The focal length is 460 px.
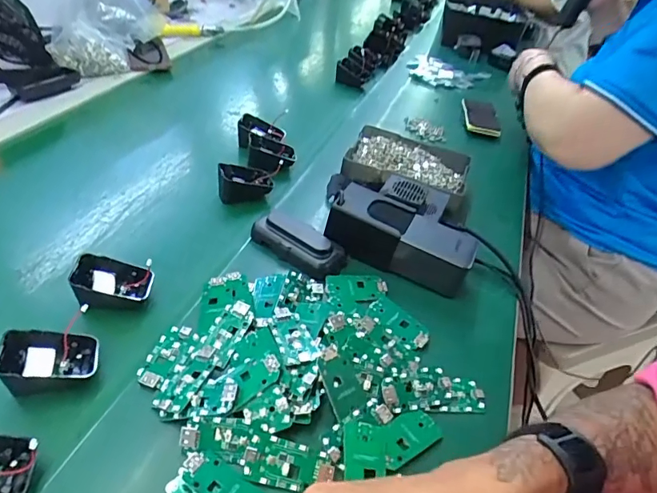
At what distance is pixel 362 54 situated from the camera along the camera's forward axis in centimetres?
99.2

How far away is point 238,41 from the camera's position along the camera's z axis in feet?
3.566

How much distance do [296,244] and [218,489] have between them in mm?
252

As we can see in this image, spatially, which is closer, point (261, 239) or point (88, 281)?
point (88, 281)

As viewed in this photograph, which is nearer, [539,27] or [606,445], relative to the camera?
[606,445]

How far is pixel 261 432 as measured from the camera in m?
0.339

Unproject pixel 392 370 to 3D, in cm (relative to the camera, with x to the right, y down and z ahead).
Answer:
(5.5, 10.7, 40.6)

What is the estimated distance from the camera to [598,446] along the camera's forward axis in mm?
308

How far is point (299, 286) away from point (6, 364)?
253 millimetres

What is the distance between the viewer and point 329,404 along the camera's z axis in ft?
1.218

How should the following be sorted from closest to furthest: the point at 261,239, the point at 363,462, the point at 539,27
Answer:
the point at 363,462, the point at 261,239, the point at 539,27

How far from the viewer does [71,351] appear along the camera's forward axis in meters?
0.376

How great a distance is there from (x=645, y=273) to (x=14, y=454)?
805 millimetres

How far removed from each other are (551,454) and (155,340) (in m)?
0.311

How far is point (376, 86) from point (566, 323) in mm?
552

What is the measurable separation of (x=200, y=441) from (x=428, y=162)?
18.65 inches

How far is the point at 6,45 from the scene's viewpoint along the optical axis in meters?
0.794

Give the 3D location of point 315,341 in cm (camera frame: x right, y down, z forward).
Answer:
(-1.2, 8.2, 40.1)

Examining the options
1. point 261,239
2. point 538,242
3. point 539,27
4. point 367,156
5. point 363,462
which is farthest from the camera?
point 539,27

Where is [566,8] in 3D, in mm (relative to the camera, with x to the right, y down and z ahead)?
(430, -431, 872)

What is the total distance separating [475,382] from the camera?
0.426m

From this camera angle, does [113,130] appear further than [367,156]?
Yes

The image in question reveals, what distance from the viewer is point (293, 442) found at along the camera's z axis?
1.113 ft
